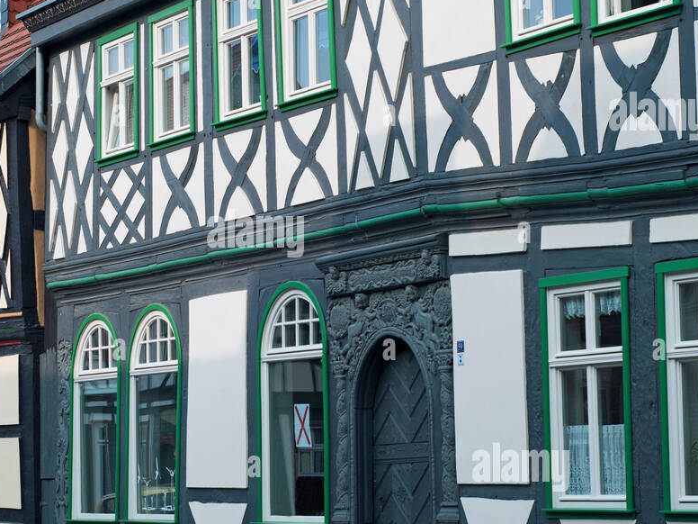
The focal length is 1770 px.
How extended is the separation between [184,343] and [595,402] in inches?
250

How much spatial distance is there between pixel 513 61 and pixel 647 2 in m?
1.41

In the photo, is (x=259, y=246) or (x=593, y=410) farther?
(x=259, y=246)

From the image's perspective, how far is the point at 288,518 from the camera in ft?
57.4

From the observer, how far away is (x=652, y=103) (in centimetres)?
1366

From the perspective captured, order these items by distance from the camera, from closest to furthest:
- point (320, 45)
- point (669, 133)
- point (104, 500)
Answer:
1. point (669, 133)
2. point (320, 45)
3. point (104, 500)

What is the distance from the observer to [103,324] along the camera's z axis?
20.9 m

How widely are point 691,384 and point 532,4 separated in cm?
359

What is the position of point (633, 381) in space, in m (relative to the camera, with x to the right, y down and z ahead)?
(2.18, 0.91, 13.71)

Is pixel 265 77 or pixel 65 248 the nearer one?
pixel 265 77

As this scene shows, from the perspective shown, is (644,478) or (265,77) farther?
(265,77)

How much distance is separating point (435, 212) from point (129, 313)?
238 inches

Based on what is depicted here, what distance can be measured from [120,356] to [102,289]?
976mm

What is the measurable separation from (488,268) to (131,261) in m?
6.35

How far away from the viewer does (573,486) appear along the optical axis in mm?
14257

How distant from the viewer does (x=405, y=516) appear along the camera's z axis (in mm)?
16094

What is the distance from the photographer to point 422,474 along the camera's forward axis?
15862 millimetres

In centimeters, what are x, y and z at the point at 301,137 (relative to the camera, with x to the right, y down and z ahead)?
(-47, -123, 1757)

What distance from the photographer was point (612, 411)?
1399cm

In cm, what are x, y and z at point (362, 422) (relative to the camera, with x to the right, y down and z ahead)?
(13, 150, 1660)

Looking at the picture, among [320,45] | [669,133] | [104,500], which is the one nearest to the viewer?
[669,133]

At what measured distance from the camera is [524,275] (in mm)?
14729

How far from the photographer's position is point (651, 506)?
13.5 metres
